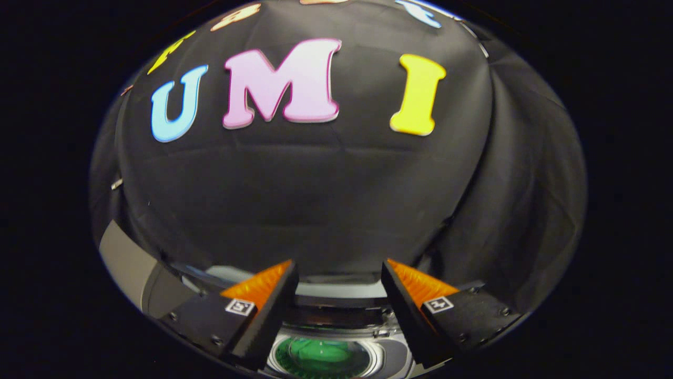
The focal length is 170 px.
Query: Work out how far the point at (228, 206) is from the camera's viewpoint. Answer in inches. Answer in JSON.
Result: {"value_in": 23.4}
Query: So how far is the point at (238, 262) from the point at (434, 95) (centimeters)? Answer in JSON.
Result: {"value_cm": 127.6}
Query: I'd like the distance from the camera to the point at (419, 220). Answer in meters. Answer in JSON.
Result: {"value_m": 0.724}
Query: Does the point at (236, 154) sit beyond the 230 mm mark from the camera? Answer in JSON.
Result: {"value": true}
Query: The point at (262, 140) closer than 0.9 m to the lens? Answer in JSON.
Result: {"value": true}
